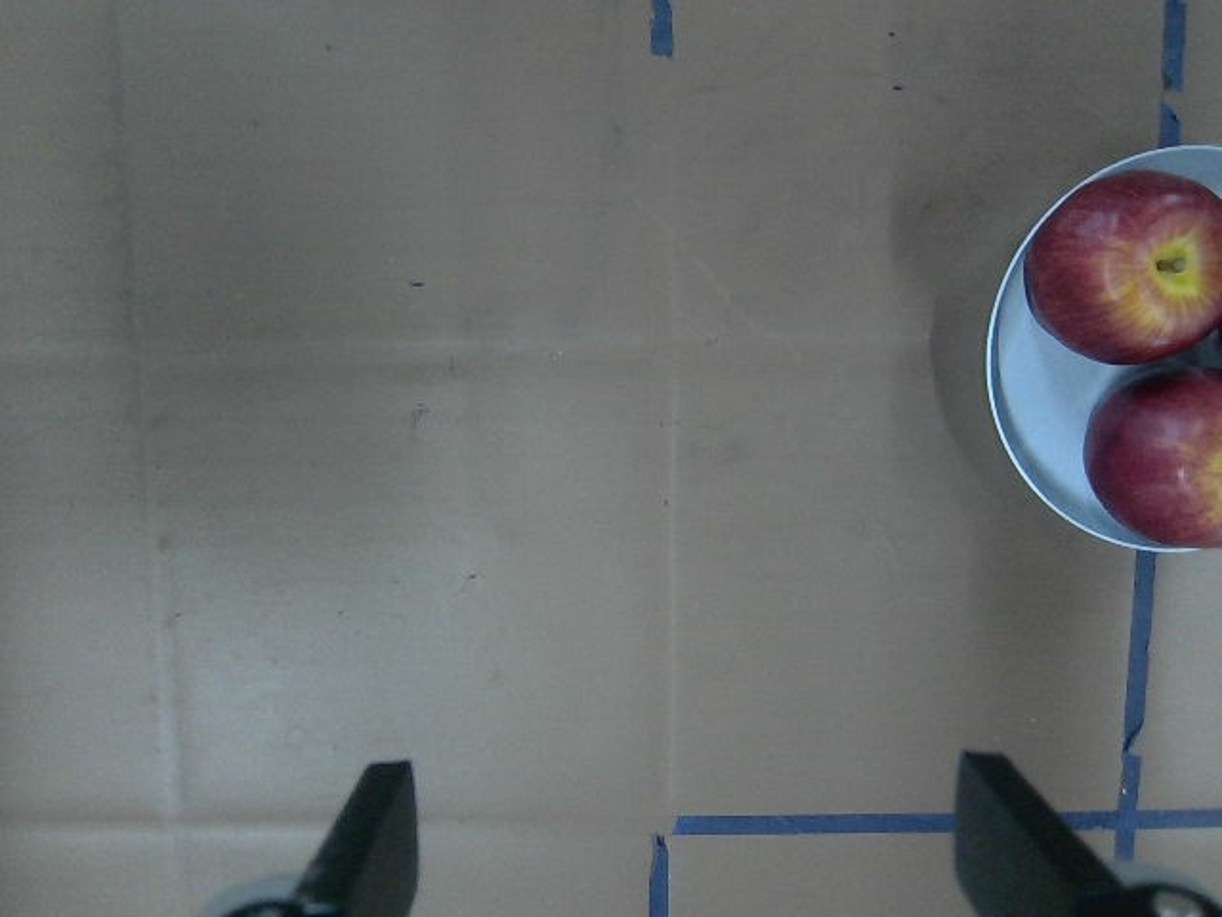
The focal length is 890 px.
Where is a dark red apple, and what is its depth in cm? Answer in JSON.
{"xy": [1121, 266], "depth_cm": 34.9}
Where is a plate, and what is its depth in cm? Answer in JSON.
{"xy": [1045, 390], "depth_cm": 41.3}
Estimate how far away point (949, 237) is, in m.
0.414
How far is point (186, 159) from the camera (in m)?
0.407
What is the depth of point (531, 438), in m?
0.424
